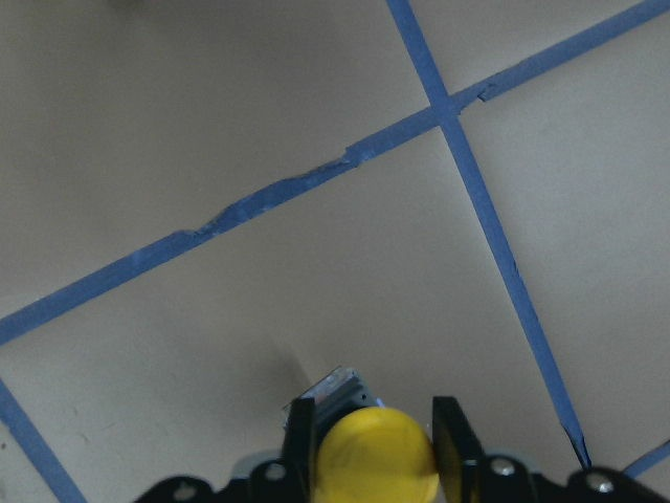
How far is point (235, 340) from me, looking through this camera, in centimetres? Return JSON.
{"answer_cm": 23.0}
What is the depth value of point (44, 437), in centimetres? Return JSON.
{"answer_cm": 21.9}
Find the distance between point (44, 437) and point (332, 268). Measure in centimetres. Return JSON.
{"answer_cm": 15.2}
So how far away from us is point (617, 408) in this picture, in centimetres? Return JSON.
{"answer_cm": 28.0}
What's the z-distance of point (537, 423) from the camera, in centimetres? Return JSON.
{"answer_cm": 27.0}
